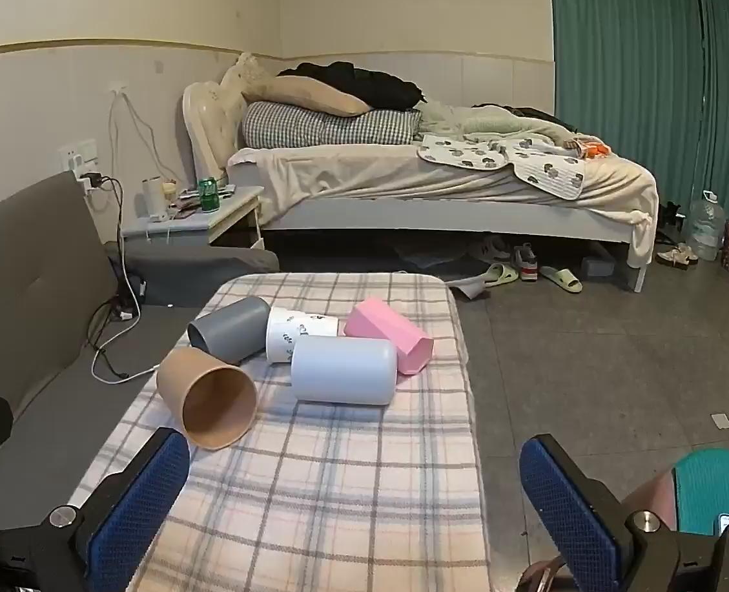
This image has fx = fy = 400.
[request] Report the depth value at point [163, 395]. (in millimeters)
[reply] 369 millimeters.
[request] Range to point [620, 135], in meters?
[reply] 2.596 meters.
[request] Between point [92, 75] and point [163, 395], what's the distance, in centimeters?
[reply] 124.9 centimeters.
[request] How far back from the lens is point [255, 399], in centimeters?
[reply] 38.3 centimeters.
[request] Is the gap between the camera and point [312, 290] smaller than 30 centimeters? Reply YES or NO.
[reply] NO.
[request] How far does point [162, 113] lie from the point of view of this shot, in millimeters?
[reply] 1381 millimeters.
